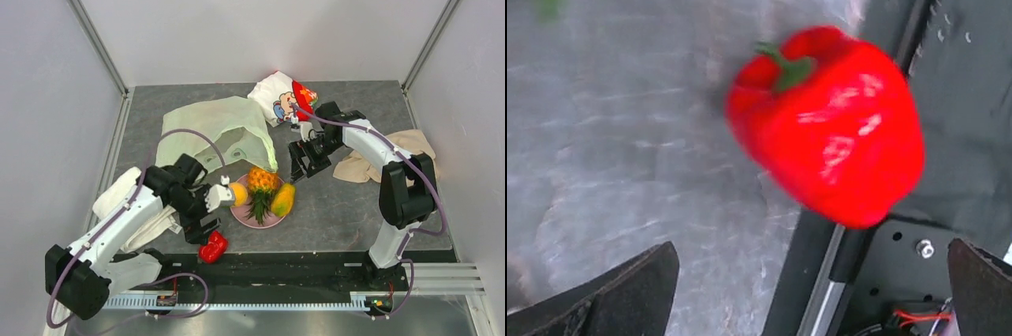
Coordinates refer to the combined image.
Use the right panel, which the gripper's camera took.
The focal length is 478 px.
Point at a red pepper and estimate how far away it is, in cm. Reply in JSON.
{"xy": [830, 124], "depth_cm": 18.0}
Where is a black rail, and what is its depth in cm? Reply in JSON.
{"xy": [968, 56], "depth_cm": 25.5}
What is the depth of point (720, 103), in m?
0.233
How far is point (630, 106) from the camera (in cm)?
22.2
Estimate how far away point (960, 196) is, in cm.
29.0
